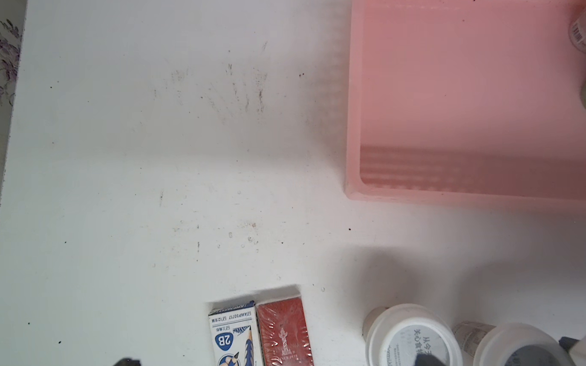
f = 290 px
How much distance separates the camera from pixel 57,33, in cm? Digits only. 35.2
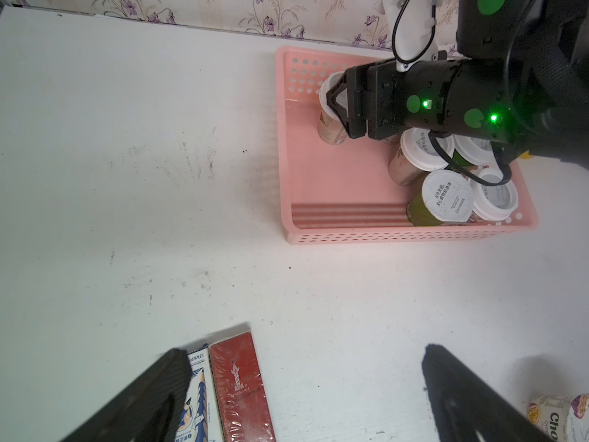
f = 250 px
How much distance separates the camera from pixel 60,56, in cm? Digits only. 38.3
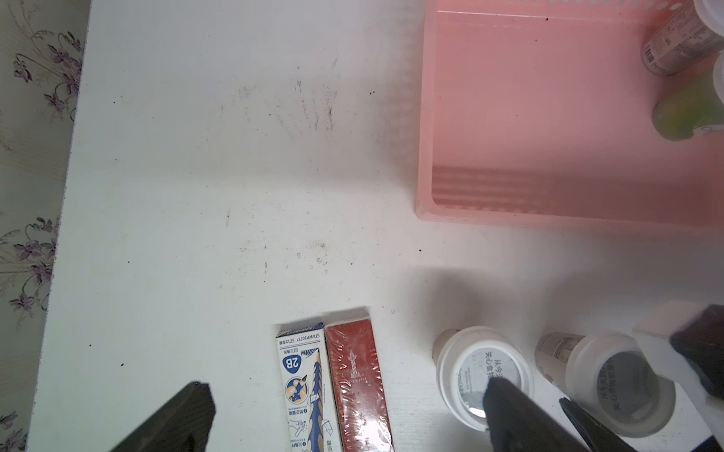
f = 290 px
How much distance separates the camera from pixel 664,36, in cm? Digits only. 31.7
